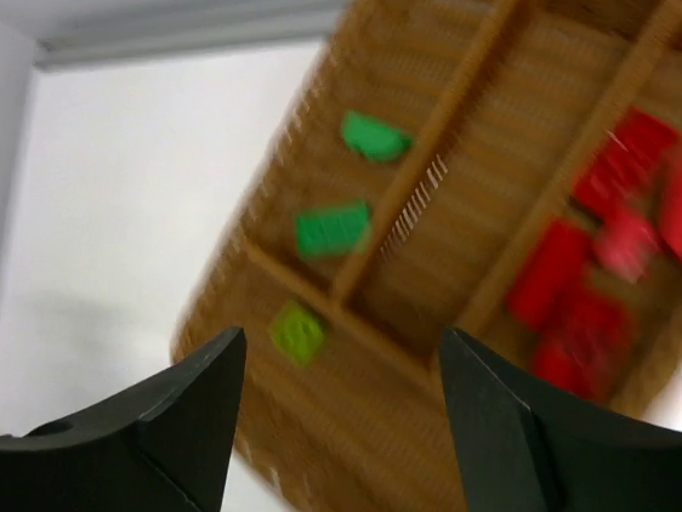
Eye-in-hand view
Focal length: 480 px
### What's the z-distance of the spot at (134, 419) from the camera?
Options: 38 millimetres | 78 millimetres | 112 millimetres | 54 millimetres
78 millimetres

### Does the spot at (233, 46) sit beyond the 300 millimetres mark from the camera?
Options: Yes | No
Yes

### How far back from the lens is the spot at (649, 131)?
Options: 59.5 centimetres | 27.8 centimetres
27.8 centimetres

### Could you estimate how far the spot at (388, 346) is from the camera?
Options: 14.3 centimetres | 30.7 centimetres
30.7 centimetres

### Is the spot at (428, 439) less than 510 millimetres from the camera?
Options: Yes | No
Yes

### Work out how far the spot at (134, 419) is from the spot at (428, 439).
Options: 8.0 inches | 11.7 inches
11.7 inches

